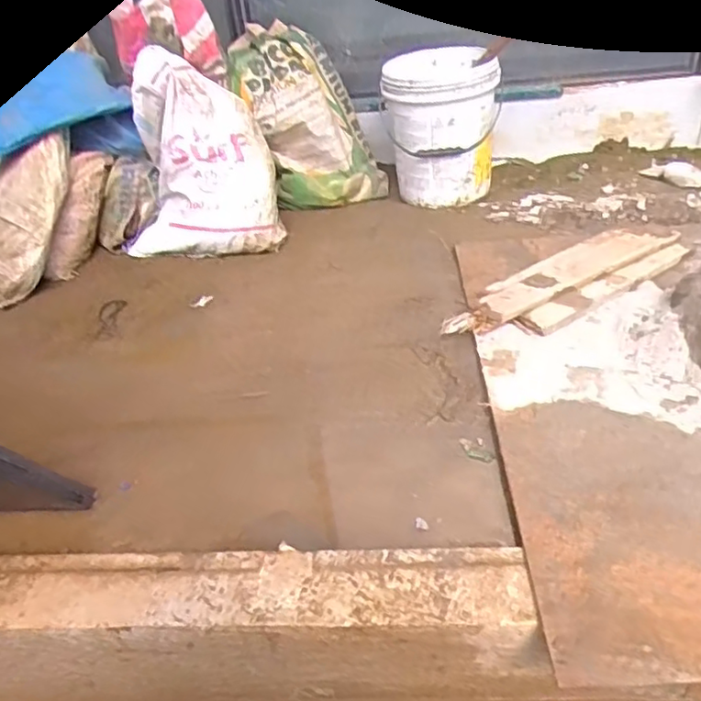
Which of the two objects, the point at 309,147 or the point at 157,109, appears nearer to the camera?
the point at 157,109

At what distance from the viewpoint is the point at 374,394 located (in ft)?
3.899

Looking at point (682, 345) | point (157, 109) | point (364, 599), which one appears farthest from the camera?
point (157, 109)

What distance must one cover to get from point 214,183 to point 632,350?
3.502 ft

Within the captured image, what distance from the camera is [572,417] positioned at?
1039 millimetres

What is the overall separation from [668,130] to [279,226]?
3.950ft

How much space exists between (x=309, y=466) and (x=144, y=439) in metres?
0.296

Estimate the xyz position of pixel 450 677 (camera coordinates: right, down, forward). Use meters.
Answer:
(0.137, 0.444, 0.879)

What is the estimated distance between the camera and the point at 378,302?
1390mm

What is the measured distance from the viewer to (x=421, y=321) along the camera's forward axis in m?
1.333

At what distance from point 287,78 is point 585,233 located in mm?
881

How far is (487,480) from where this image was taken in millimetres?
1006

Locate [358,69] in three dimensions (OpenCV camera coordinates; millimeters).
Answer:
(25, -891, 2050)

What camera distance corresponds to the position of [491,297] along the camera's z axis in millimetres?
1288

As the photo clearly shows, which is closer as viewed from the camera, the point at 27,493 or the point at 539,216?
the point at 27,493

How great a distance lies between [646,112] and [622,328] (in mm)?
1023

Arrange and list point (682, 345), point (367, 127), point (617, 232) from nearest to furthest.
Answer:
point (682, 345) → point (617, 232) → point (367, 127)

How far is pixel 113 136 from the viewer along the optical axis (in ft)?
5.830

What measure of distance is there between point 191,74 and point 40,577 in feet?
3.949

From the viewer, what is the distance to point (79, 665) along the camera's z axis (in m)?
0.908

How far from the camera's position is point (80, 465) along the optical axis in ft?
3.837

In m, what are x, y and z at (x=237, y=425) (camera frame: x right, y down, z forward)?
(-0.202, 0.133, 1.153)

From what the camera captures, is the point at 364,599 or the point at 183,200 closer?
the point at 364,599
